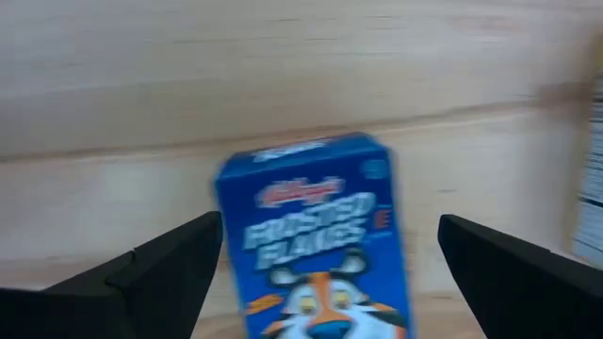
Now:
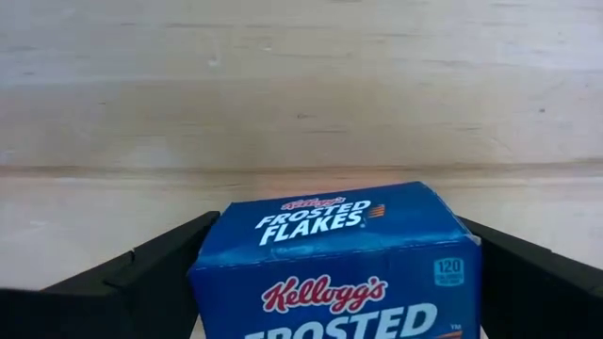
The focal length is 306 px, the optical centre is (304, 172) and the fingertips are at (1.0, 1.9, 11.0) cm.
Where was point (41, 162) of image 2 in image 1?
[70, 147]
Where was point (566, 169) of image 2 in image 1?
[440, 117]
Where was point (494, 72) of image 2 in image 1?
[384, 58]
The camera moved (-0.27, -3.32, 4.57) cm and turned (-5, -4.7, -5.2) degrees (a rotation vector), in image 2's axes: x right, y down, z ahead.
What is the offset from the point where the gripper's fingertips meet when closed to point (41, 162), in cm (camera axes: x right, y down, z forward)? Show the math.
In image 1: (70, 147)
Lens distortion: small
Without the rotation = (70, 147) rotated by (5, 4.7, 5.2) degrees = (109, 103)
Parallax in x = 109 − 41 = 68 px
Pixels from centre = 109 − 304 = -195 px
Depth = (focal length × move right − pixels from centre × move ahead) / parallax = (306 × (-0.27) − (-195) × 4.57) / 68 = (-82.62 − (-891.15)) / 68 = 808.53 / 68 = 11.9 cm
Right of the camera = (x − centre x) × depth / focal length = (41 − 304) × 11.9 / 306 = -10.2 cm
Down from the camera = (y − centre y) × depth / focal length = (162 − 172) × 11.9 / 306 = -0.4 cm
Offset = (right, down, depth) − fingertips = (-10.2, -0.4, 11.9) − (1.0, 1.9, 11.0) = (-11.2, -2.3, 0.9) cm
If I closed now, would that point be between the fingertips? no
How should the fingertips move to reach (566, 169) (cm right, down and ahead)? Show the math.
In image 1: (440, 117)
Lens distortion: small
Without the rotation = (440, 117) rotated by (5, 4.7, 5.2) degrees = (480, 101)
Parallax in x = 480 − 566 = -86 px
Pixels from centre = 480 − 304 = 176 px
Depth = (focal length × move right − pixels from centre × move ahead) / parallax = (306 × (-0.27) − 176 × 4.57) / (-86) = (-82.62 − 804.32) / (-86) = -886.94 / (-86) = 10.3 cm
Right of the camera ≈ 9.0 cm
Down from the camera ≈ -0.1 cm
Offset = (right, down, depth) − fingertips = (9.0, -0.1, 10.3) − (1.0, 1.9, 11.0) = (8.0, -2.0, -0.7) cm
If I closed now, would that point be between the fingertips? no
